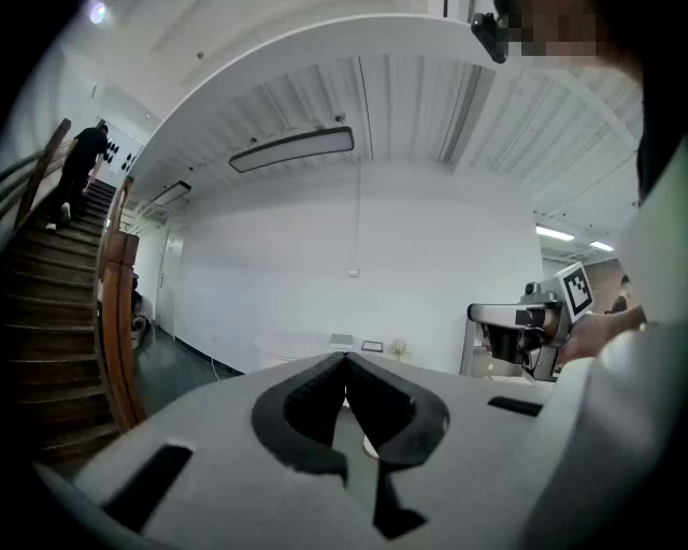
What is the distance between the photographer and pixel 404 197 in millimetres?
1449

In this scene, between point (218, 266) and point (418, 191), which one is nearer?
point (418, 191)

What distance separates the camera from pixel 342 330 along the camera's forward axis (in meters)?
1.40

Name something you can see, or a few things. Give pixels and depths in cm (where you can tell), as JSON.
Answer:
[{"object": "table", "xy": [312, 348], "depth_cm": 101.2}, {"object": "person", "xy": [81, 172]}]

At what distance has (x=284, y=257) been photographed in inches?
64.12

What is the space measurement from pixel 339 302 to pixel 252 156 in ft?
5.09

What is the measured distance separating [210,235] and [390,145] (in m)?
2.65

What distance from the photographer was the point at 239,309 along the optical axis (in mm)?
1671

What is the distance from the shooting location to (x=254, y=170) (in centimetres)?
177.1

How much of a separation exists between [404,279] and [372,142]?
1.40m

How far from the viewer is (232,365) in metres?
1.60

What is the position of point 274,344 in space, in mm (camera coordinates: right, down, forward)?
(-475, 478, 998)

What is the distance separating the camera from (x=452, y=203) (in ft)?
4.39

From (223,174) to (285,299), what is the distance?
204.2 cm

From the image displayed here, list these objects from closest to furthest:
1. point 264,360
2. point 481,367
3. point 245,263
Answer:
point 481,367 → point 264,360 → point 245,263

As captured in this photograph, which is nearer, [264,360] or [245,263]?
[264,360]

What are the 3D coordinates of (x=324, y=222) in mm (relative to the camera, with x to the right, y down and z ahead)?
(-210, -517, 1588)

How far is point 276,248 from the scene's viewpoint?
1.66 metres
